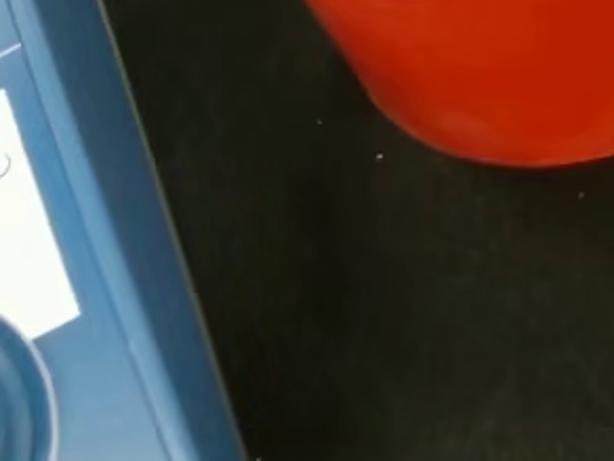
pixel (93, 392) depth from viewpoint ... 7.4 inches.
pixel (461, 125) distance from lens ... 8.5 inches.
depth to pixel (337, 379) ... 8.5 inches.
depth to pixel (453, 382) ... 8.1 inches.
